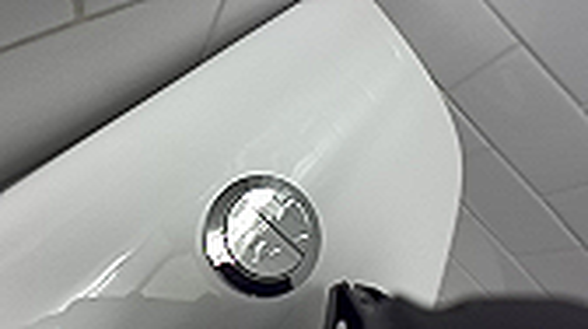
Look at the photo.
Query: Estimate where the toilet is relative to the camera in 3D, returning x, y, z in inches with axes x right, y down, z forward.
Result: (-0.5, 0.4, 6.6)
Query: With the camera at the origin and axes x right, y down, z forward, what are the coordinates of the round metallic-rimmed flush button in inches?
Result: (-0.6, 1.3, 6.1)
